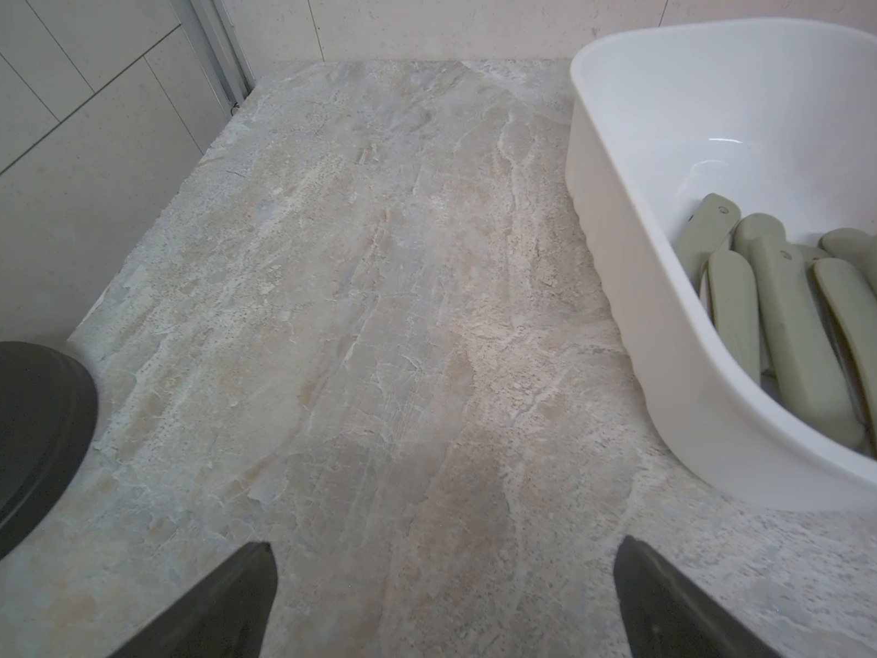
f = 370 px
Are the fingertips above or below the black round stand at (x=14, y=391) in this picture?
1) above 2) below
2
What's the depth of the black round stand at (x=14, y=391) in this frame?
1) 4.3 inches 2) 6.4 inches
2
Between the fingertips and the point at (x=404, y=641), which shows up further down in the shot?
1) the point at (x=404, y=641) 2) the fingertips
1
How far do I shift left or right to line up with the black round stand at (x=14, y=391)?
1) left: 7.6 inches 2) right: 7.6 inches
1
